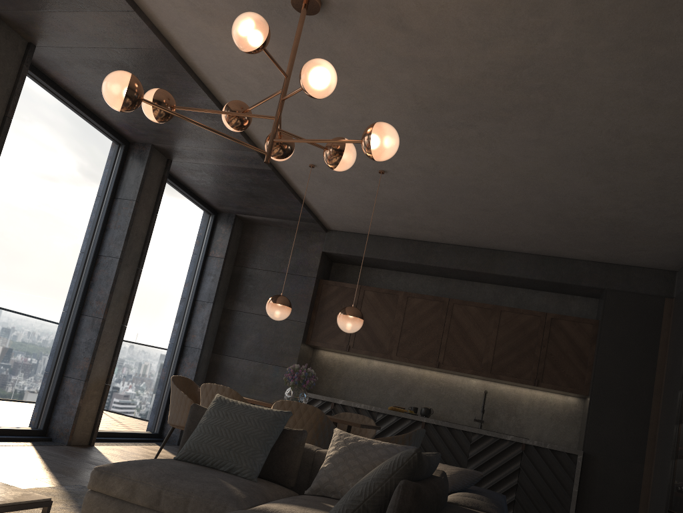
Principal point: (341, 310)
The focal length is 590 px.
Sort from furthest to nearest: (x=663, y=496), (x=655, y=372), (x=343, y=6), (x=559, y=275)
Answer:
1. (x=559, y=275)
2. (x=655, y=372)
3. (x=663, y=496)
4. (x=343, y=6)

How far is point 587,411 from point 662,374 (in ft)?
2.81

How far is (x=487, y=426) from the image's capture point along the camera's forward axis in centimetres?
706

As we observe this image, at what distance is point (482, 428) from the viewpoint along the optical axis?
7066mm

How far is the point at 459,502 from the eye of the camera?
8.05ft

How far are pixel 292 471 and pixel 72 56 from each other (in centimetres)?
352

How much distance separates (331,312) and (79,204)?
3251 mm

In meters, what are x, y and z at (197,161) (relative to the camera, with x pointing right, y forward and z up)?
(-1.49, 6.11, 1.54)

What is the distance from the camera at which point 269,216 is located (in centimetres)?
744

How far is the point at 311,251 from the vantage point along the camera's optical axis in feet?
25.1

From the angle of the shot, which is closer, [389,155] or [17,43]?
[389,155]

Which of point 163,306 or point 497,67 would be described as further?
point 163,306

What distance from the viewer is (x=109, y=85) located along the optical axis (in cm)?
276

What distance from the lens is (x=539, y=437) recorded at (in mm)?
6875

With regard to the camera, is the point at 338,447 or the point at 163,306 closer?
the point at 338,447

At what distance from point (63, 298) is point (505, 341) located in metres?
4.73

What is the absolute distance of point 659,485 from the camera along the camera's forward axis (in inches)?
222

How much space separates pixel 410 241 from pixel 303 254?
140 centimetres

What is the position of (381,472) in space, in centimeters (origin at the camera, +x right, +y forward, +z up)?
(13, 193, -53)

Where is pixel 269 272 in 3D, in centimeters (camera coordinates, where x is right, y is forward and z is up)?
(-94, 773, 50)

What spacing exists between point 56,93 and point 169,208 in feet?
6.43

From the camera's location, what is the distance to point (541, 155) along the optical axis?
4549 millimetres

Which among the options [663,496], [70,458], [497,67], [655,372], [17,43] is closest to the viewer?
[497,67]
